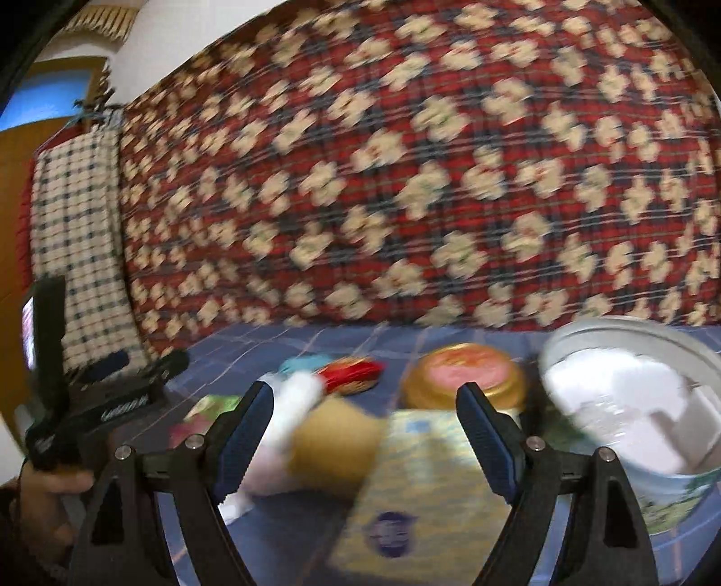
> Does the gap between the lens and the surface at column 324, row 359 exceed 66 centimetres? Yes or no?
No.
> When you look at this photo, can you tell me which of the two, the surface at column 213, row 115 or the surface at column 214, row 401, is positioned farther away from the camera that took it?
The surface at column 213, row 115.
> Is the surface at column 469, row 327 farther from the camera than the surface at column 425, row 501, or is it the other way around?
The surface at column 469, row 327.
> how far away is the surface at column 487, row 161 from the camera in this shot
No need to be exact.
32 centimetres.
